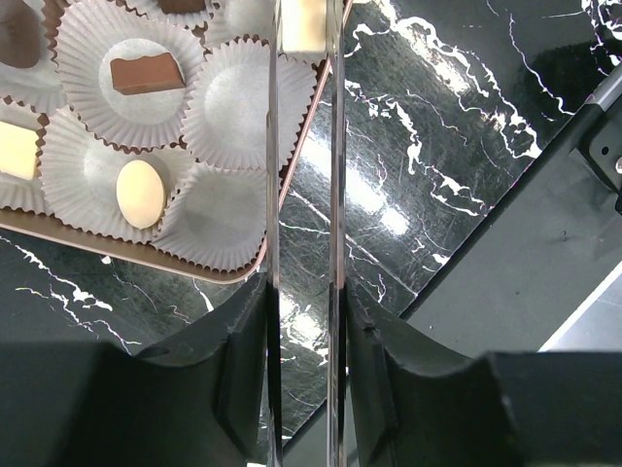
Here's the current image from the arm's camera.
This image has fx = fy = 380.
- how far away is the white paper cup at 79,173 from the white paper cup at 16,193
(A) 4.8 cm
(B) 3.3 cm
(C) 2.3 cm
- B
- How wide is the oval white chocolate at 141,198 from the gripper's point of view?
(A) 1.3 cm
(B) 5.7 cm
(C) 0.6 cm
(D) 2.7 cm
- D
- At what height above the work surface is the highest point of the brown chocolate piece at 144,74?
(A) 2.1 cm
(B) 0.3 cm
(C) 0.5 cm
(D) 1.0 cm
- A
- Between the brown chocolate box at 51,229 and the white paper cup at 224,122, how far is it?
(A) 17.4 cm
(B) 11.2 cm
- B
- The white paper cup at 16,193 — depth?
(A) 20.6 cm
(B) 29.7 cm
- A
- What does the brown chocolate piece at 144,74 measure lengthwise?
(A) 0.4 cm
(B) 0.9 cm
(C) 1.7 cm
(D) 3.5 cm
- D
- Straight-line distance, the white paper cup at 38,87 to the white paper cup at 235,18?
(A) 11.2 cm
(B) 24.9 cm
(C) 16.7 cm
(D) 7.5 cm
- A
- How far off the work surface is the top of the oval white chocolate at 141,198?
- 2.4 cm
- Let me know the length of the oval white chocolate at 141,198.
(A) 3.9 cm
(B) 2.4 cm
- A
